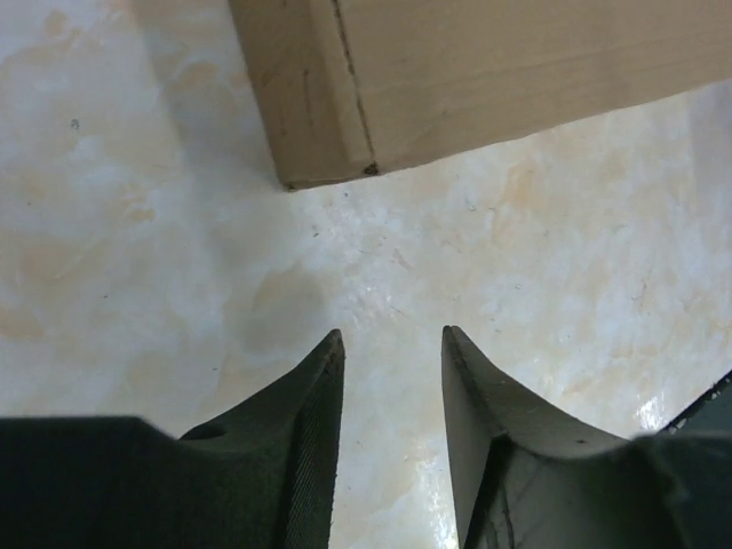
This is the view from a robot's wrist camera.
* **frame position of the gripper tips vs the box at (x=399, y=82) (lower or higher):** Lower.
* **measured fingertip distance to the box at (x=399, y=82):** 0.072 metres.
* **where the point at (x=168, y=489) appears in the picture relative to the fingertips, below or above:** Below.
